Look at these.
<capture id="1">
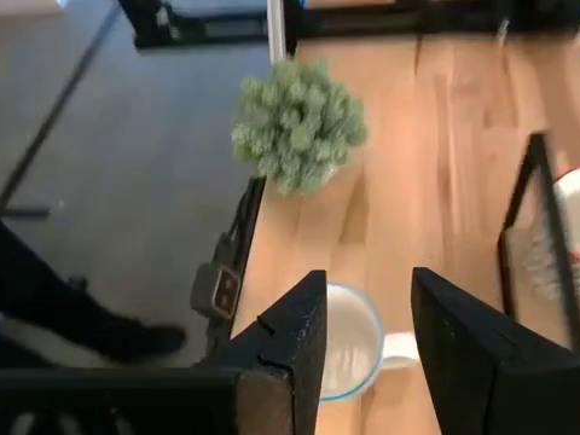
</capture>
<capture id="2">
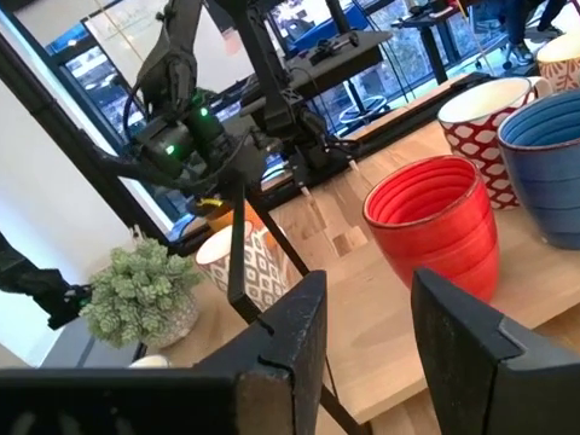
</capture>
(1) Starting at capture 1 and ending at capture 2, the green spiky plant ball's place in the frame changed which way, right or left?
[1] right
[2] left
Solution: [2]
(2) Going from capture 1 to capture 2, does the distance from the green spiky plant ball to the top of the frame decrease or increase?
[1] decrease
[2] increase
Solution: [2]
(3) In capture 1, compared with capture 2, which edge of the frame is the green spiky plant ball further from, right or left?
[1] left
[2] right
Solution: [1]
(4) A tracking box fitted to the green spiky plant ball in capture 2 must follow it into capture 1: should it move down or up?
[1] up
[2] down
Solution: [1]
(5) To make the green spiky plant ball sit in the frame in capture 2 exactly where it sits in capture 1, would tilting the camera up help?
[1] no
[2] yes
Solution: [1]
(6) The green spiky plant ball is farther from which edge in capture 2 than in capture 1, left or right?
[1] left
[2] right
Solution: [2]
